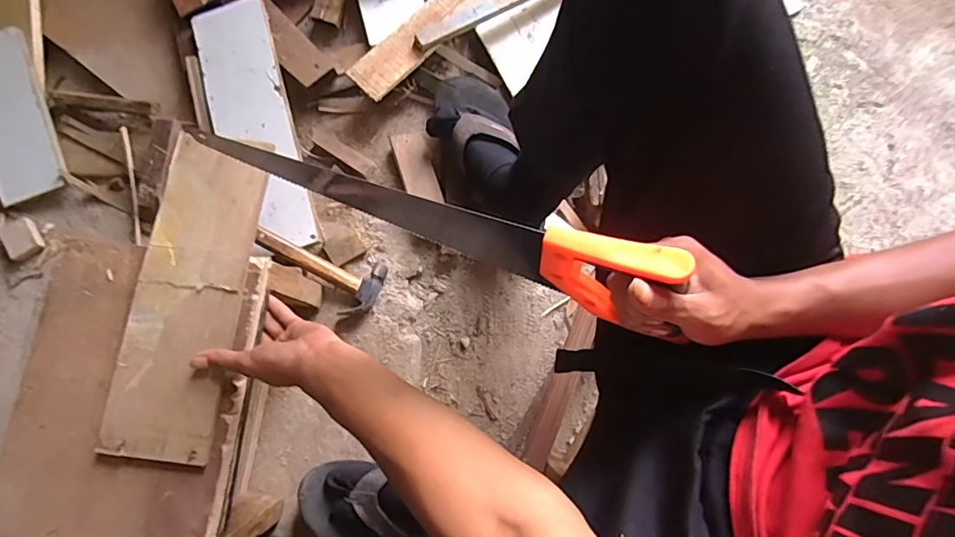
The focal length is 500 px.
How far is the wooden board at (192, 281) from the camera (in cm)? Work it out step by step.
Edges: (219, 152), (147, 460)
Real size ≈ 33.4 cm
Size in the image = √((219 - 147)² + (460 - 152)²) = 316 px
Depth = focal length · real size / size in the image = 500 · 33.4 / 316 = 52.8 cm
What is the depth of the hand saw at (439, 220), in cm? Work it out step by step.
Edges: (200, 143), (693, 269)
Real size ≈ 40.5 cm
Size in the image = √((693 - 200)² + (269 - 143)²) = 509 px
Depth = focal length · real size / size in the image = 500 · 40.5 / 509 = 39.8 cm
